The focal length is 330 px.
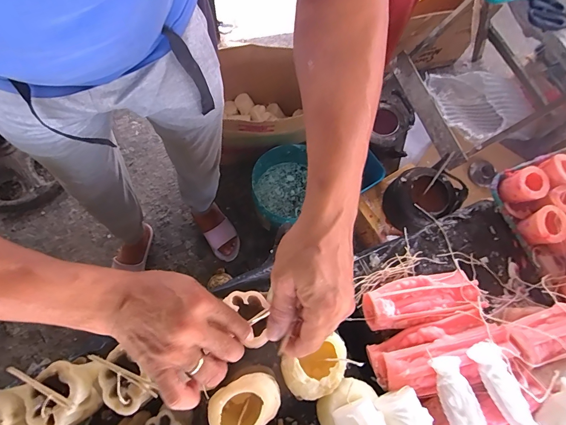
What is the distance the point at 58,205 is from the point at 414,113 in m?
1.33

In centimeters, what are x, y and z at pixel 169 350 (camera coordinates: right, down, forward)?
(-10.0, 12.1, 28.5)

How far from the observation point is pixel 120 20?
0.29m

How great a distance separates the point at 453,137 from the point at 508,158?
41.1 centimetres

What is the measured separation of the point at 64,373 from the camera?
367 mm

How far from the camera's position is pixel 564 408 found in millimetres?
387

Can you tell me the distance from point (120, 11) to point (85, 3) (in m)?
0.04

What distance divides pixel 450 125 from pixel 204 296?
1.10 m

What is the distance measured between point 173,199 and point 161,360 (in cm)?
98.4

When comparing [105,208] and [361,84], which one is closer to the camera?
[361,84]

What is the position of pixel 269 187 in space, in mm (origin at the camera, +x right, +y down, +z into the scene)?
(-48, -83, 1094)

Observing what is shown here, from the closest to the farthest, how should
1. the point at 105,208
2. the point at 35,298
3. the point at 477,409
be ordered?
the point at 35,298 < the point at 477,409 < the point at 105,208

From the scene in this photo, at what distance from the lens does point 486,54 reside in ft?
4.58

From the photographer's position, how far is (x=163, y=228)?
1180 millimetres

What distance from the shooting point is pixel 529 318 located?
443 mm

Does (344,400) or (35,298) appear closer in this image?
(35,298)

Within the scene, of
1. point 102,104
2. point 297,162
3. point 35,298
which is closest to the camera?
point 35,298

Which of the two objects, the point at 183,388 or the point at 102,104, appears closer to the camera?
the point at 183,388

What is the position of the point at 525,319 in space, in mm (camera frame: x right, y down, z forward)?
(318, 141, 444)

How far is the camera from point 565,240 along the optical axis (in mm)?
489

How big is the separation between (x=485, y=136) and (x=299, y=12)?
987mm

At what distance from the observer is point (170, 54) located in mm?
445

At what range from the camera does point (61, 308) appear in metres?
0.28
